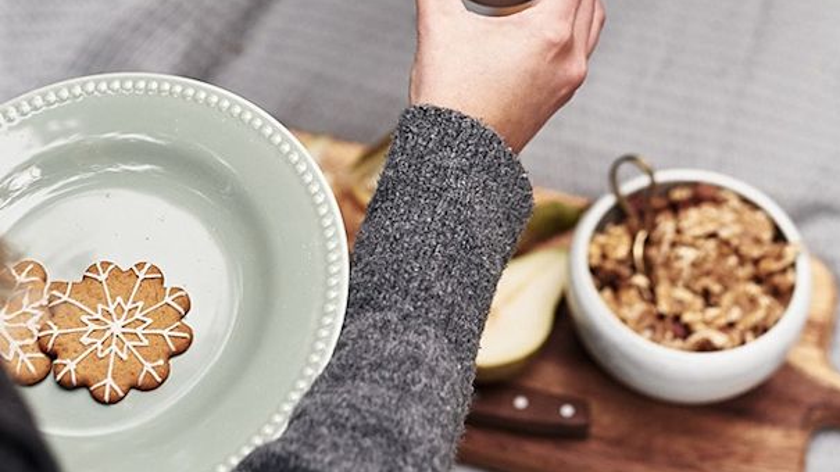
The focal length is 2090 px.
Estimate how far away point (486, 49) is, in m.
0.966
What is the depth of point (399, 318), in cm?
90.9
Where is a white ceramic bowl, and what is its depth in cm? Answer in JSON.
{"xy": [681, 363], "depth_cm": 109.5}
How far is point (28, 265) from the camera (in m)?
0.951
